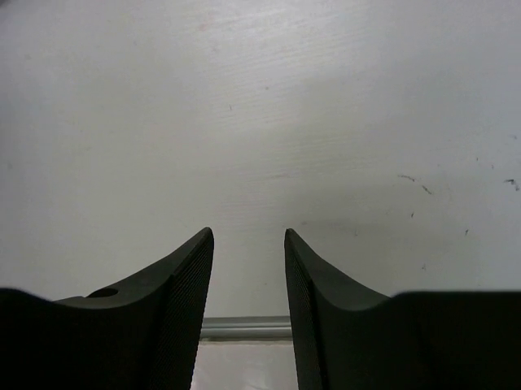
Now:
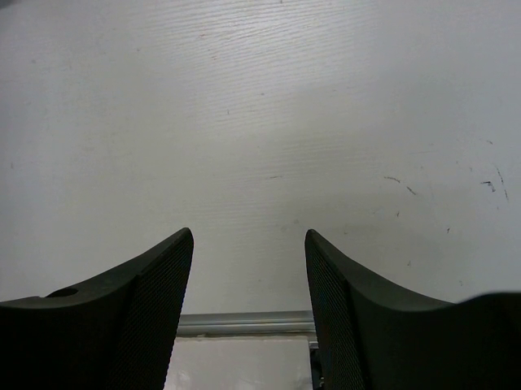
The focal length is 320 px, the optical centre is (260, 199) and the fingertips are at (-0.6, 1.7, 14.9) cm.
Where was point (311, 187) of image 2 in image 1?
[320, 186]
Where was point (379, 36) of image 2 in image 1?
[392, 23]
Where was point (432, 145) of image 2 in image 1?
[450, 141]
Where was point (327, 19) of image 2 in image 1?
[336, 5]
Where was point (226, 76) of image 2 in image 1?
[228, 70]
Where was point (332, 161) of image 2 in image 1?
[342, 158]
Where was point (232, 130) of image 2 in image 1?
[235, 127]
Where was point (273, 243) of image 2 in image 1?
[280, 245]
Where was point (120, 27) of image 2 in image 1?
[115, 18]
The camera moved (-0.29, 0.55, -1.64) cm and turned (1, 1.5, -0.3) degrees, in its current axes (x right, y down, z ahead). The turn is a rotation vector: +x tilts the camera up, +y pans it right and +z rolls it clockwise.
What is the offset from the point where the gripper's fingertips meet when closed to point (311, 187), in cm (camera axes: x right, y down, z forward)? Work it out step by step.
In image 1: (320, 186)
Lens distortion: small
Without the rotation = (320, 186) rotated by (-1, -1.5, 0.3) degrees = (311, 192)
Shift in y = 192 - 187 = 5 px, too small to triangulate
Depth ≈ 31.6 cm
Right of the camera = (x - centre x) * depth / focal length = (311 - 260) * 31.6 / 320 = 5.0 cm
Down from the camera = (y - centre y) * depth / focal length = (187 - 199) * 31.6 / 320 = -1.2 cm
From the fingertips = (right, down, depth) - fingertips = (5.0, -1.2, 31.6) - (-0.6, 1.7, 14.9) = (5.6, -2.9, 16.7) cm
Is that point where the fingertips would close? no
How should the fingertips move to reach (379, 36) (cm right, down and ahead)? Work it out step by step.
In image 1: (392, 23)
Lens distortion: small
Without the rotation = (392, 23) rotated by (-1, -1.5, 0.3) degrees = (382, 33)
Shift in x = 382 - 379 = 3 px, too small to triangulate
Depth ≈ 27.0 cm
Right of the camera ≈ 10.2 cm
Down from the camera ≈ -14.0 cm
From the fingertips = (right, down, depth) - fingertips = (10.2, -14.0, 27.0) - (-0.6, 1.7, 14.9) = (10.8, -15.7, 12.1) cm
Is that point where the fingertips would close? no
